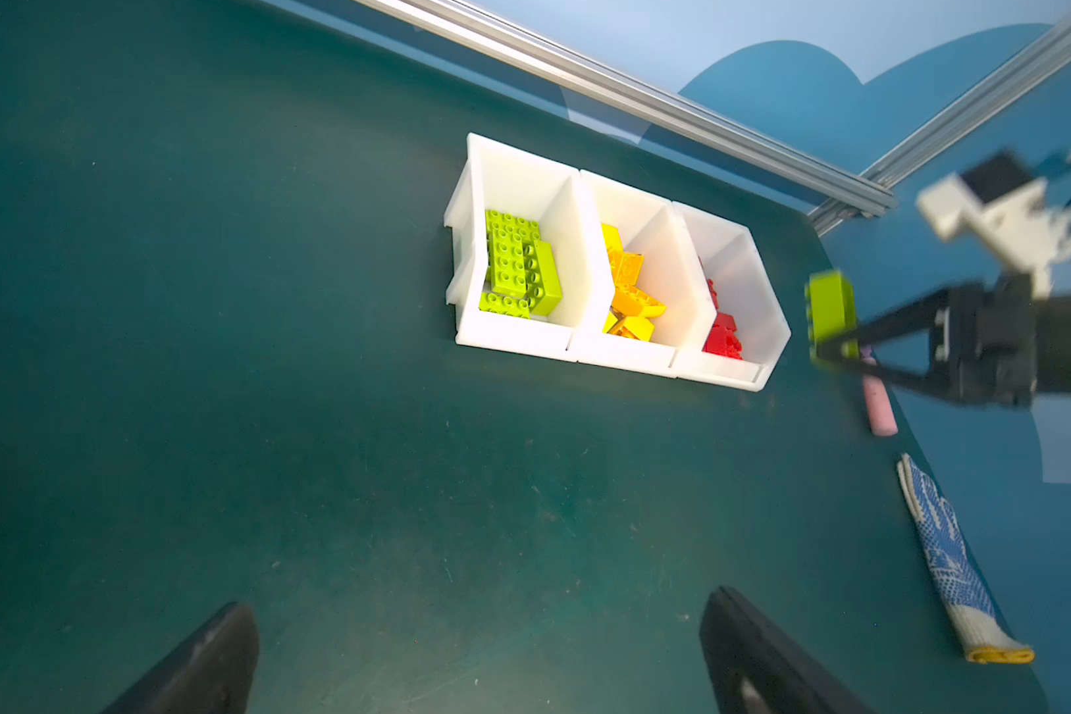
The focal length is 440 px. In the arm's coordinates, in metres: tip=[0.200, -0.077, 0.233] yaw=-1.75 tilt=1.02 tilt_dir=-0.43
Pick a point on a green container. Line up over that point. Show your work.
Green container: pixel (522, 176)
Spot straight below the gripper: (332, 622)
Error right in the picture ≈ 0.119 m
Error up in the picture ≈ 0.351 m
Picture right, in the arm's axes = (cos(yaw), sin(yaw)) = (cos(-1.75), sin(-1.75)) = (-0.178, -0.984)
Picture up, in the arm's axes = (-sin(yaw), cos(yaw)) = (0.984, -0.178)
Move = error right × picture right + error up × picture up = 0.119 × (-0.178, -0.984) + 0.351 × (0.984, -0.178) = (0.324, -0.180) m
New position = tip + move = (0.200, -0.077) + (0.324, -0.180) = (0.524, -0.257) m
Length of the move = √(0.324² + (-0.180)²) = 0.371 m
Already lined up (within 0.02 m)? 0.371 ≥ 0.02, so no
